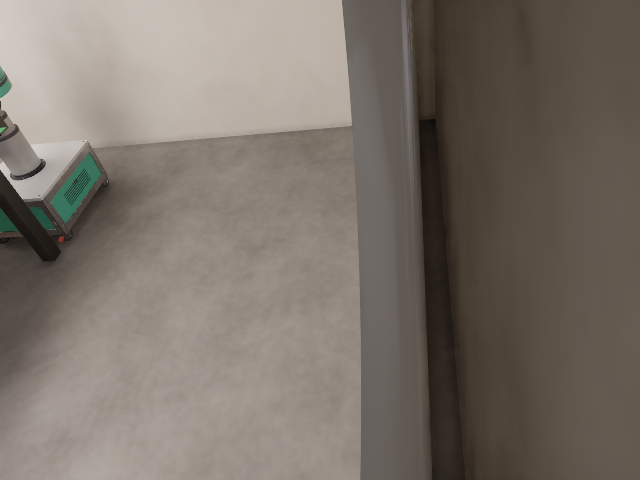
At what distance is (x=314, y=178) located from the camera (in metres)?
2.81

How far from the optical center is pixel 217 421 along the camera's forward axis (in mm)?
1827

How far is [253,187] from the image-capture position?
112.12 inches

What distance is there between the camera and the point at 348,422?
5.705 ft

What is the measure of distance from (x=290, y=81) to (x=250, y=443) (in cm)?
207.5

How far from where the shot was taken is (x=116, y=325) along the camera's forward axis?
225.8cm

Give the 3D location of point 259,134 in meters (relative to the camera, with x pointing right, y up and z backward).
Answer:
(-0.397, 0.692, -3.265)

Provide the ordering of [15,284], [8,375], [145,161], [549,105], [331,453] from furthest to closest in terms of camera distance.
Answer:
[145,161], [15,284], [8,375], [331,453], [549,105]

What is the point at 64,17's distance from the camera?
2873 millimetres

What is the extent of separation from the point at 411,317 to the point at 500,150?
0.59 metres

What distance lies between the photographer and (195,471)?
1.71 meters

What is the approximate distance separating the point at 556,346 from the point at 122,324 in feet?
7.15

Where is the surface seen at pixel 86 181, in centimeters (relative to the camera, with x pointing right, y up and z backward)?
(-136.5, 34.2, -291.0)

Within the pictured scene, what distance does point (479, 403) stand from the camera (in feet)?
3.30

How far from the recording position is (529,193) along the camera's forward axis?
0.46 metres

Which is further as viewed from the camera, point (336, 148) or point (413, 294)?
point (336, 148)

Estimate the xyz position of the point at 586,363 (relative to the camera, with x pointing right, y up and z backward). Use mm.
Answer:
(168, -78, -314)

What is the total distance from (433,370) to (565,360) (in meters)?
1.53

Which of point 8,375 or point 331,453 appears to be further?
point 8,375

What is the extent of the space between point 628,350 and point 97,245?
110.71 inches

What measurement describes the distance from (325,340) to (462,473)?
69.7 cm

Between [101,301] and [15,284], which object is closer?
[101,301]

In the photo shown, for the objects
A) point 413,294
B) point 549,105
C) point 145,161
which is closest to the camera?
point 413,294
